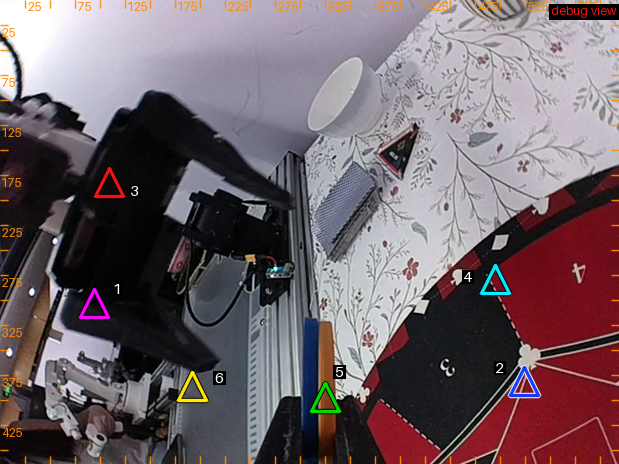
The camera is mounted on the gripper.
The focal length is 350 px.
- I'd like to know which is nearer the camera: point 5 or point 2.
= point 5
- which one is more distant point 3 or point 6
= point 6
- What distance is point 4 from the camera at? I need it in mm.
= 225
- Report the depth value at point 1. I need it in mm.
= 150
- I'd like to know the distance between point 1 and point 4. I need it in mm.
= 251
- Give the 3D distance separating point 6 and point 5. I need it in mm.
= 706
